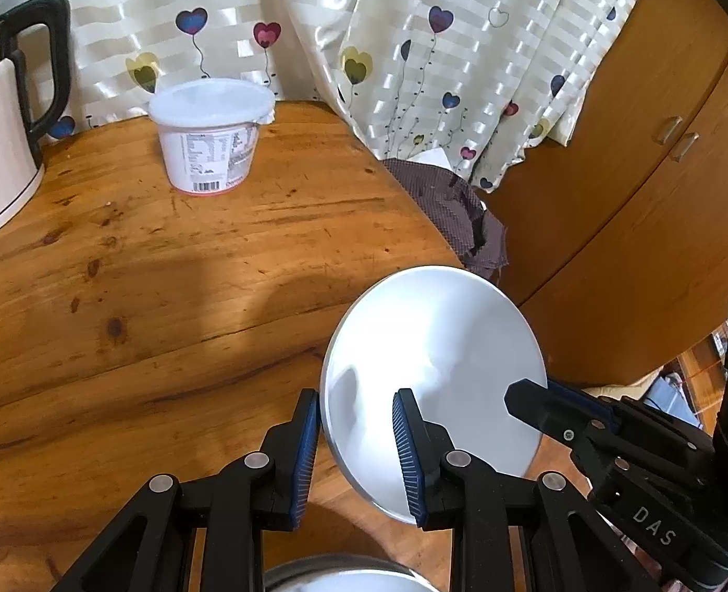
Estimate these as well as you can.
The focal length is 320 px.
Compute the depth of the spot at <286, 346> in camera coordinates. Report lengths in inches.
around 8.5 in

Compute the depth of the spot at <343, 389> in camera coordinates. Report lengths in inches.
around 5.1 in

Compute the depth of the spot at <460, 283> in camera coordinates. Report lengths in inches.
around 5.8 in

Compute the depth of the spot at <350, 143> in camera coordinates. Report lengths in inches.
around 16.1 in

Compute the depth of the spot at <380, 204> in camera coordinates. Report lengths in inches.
around 13.5 in

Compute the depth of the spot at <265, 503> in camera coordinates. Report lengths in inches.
around 2.5 in

